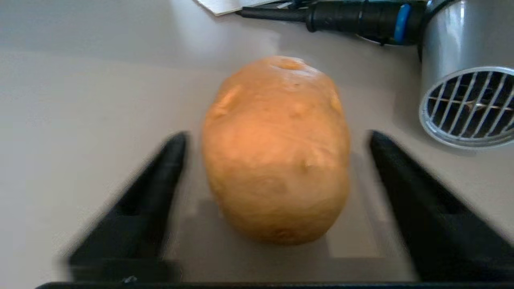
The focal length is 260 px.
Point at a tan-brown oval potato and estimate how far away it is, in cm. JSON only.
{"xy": [275, 143], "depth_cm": 8.0}
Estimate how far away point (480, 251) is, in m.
0.064
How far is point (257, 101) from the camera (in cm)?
8.3
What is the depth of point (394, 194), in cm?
9.8
